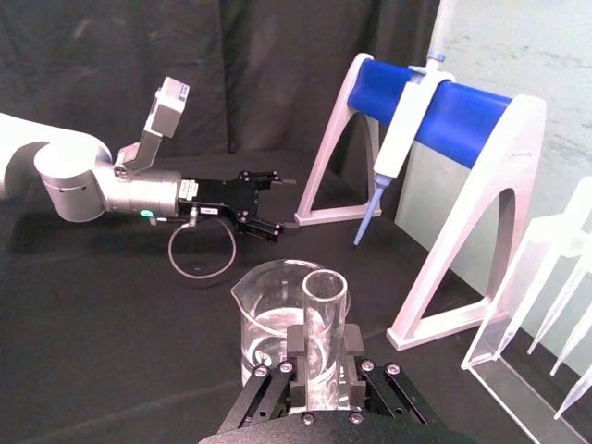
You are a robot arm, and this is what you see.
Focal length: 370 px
Q1. Checking: how far is the test tube @ (x=324, y=319) from my camera right now in mm? Digits only.
A1. 137

Q2. The spot at (x=43, y=149) is further than the spot at (x=526, y=175) by how much in mm? Digits only.
A2. 58

Q3. Calculate the distance from the spot at (x=522, y=425) to the test tube @ (x=324, y=319). Use mm. Digits only.
A3. 329

